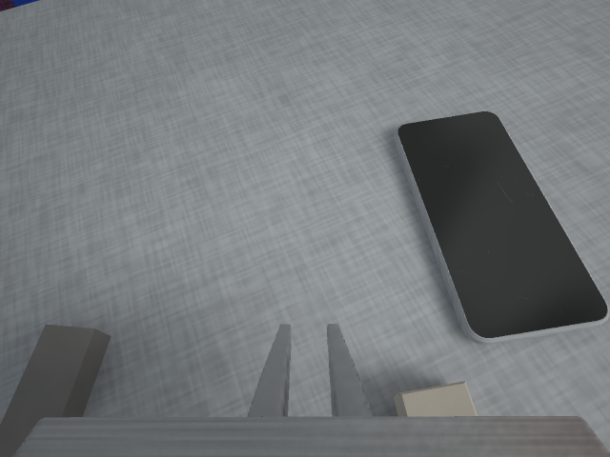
1. Is the block at <53, 381> positioned to the left or right of the gripper in this frame?
Left
2. fingertips—the spot at pixel <418, 55> distance?
10.7 inches
3. how far ahead of the gripper tips is the phone at <495, 232> along its axis
3.2 inches
4. How far do I need to slide sideways to line up with the phone at <495, 232>?
Right 4.3 inches
5. How much approach distance remains between the fingertips and the block at <53, 381>?
0.7 inches
